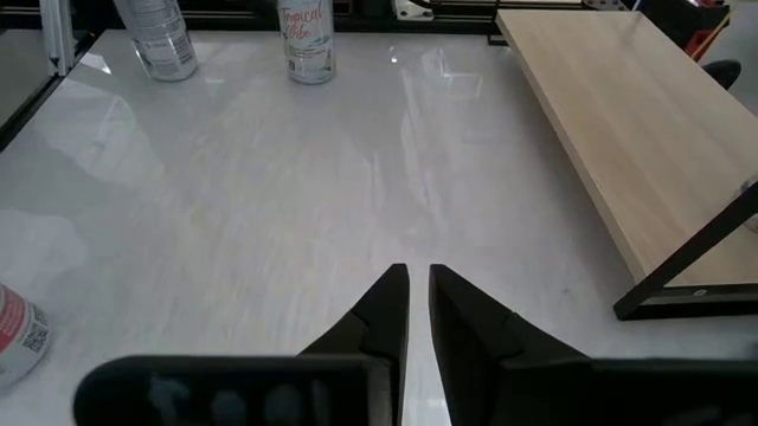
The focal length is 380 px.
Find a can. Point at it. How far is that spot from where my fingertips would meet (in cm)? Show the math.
Where the fingertips would meet: at (422, 280), depth ≈ 10.9 cm
Can: at (306, 23), depth ≈ 38.6 cm
Ahead = object depth − fingertip depth = 38.6 − 10.9 = 27.7 cm
Right of the fingertips ≈ -9.0 cm
Down from the fingertips ≈ -21.4 cm
Distance = √(ahead² + right² + down²) = √(27.7² + (-9.0)² + (-21.4)²) = 36.1 cm
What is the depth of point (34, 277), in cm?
27.5
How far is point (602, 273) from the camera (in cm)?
29.8
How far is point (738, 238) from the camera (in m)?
0.265
